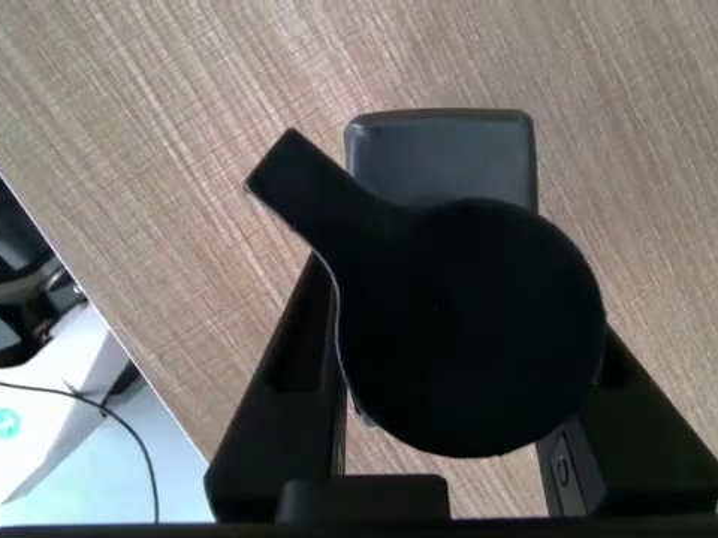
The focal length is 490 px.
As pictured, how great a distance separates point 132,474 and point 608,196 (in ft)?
3.615

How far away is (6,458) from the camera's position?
80.2 centimetres

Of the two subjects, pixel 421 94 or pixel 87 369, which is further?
pixel 87 369

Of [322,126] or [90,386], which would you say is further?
[90,386]

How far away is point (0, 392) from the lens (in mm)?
793

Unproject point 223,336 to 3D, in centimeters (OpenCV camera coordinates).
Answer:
(-5.4, 2.7, 19.9)

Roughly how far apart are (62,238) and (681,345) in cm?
25.4

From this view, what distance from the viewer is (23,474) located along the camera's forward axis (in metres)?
0.805

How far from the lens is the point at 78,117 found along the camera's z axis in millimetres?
188

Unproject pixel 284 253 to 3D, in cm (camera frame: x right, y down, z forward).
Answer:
(-2.9, -0.6, 19.4)

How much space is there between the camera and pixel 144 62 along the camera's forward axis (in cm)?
18.5

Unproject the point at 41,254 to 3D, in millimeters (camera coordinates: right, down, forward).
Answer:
(-500, -23, 792)

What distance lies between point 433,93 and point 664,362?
0.483 ft

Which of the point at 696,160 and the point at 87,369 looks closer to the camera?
the point at 696,160

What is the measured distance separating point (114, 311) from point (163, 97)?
8.5 centimetres

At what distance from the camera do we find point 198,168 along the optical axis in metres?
0.190

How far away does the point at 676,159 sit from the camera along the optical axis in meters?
0.189

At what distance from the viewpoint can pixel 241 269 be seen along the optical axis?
196 mm

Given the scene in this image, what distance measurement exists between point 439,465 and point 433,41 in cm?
17.2

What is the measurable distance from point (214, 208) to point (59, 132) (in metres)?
0.064

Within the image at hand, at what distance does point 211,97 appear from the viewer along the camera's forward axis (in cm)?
18.7
